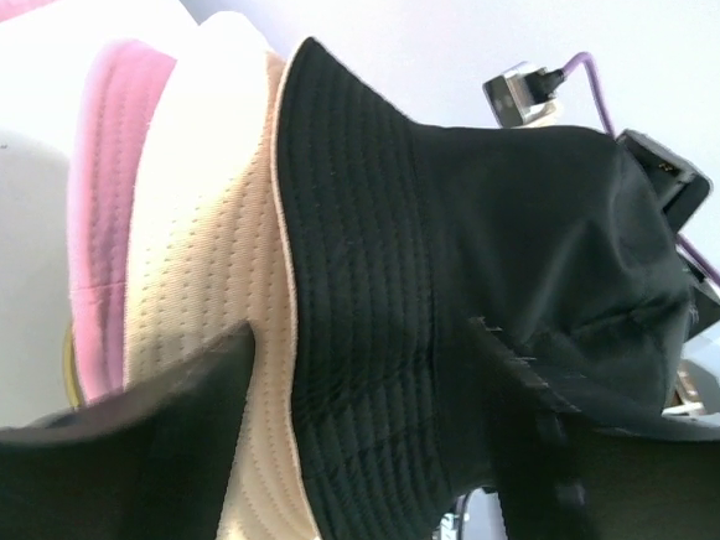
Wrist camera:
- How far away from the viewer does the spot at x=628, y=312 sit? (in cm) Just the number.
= 18.0
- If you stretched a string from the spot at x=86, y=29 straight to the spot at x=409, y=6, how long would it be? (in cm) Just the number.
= 33.7
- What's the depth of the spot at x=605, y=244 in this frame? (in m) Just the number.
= 0.171
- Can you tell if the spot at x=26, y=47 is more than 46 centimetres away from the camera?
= No
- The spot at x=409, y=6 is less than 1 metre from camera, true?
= Yes
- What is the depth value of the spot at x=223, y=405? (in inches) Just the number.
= 4.4
